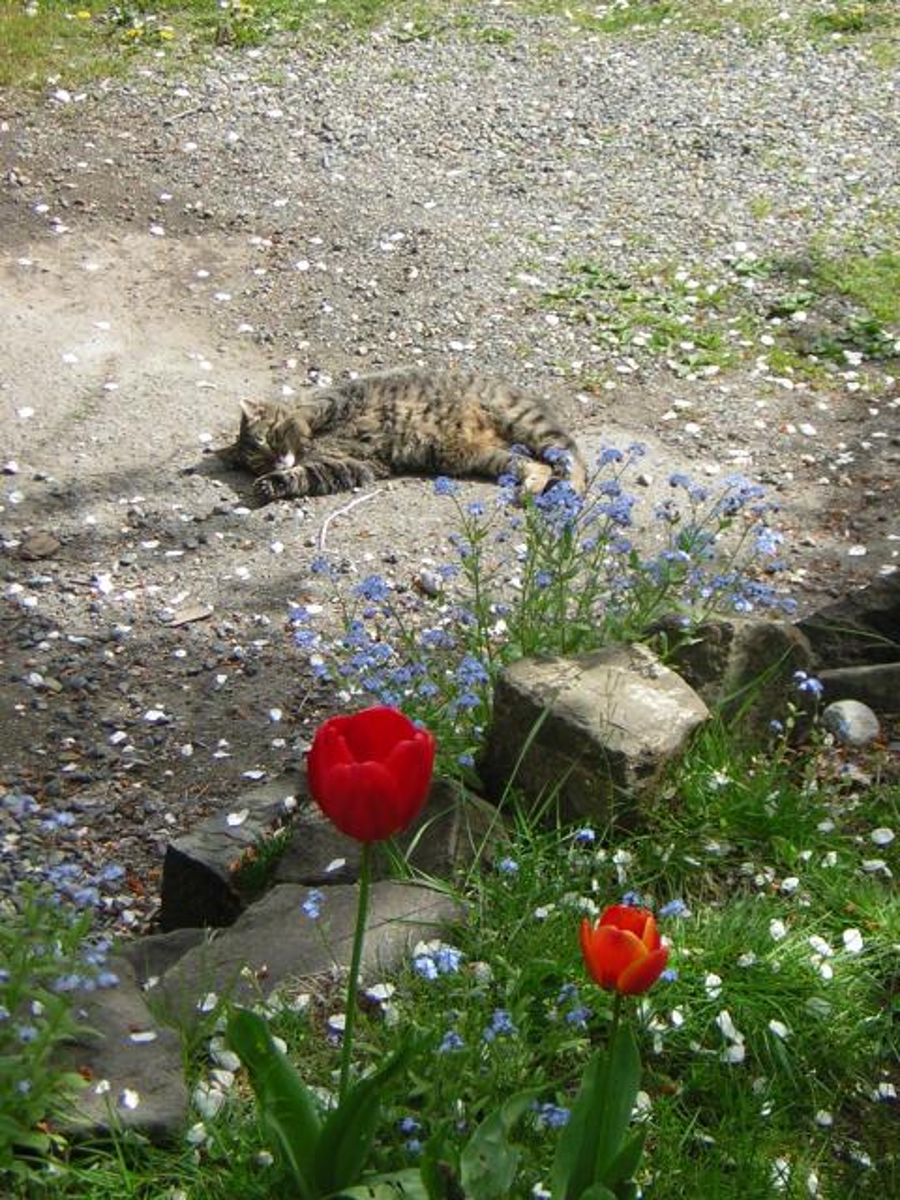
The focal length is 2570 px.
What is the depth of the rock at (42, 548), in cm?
261.1
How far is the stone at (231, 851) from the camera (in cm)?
219.0
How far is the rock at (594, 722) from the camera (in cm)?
216.9
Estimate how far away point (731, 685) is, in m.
2.405
